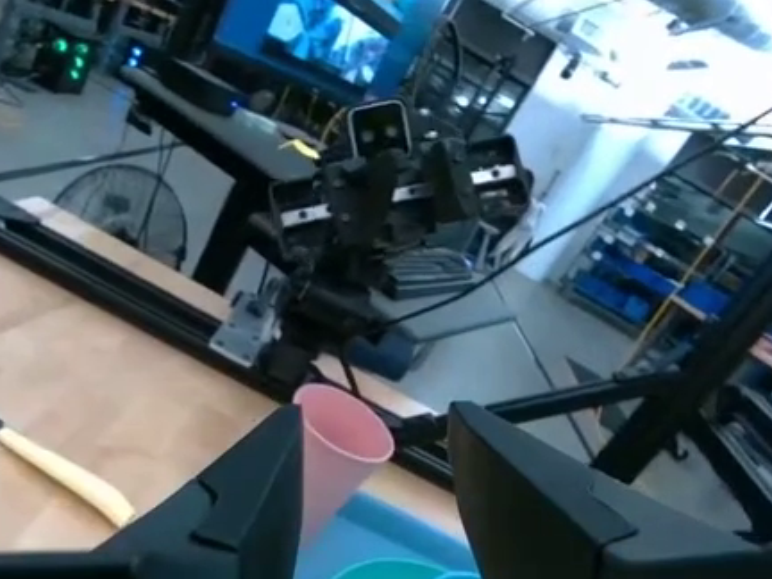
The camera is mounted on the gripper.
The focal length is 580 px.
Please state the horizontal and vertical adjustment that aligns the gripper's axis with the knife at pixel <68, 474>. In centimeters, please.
Left: 18.3 cm; down: 18.1 cm.
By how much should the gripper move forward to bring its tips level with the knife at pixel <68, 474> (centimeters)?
24.1 cm.
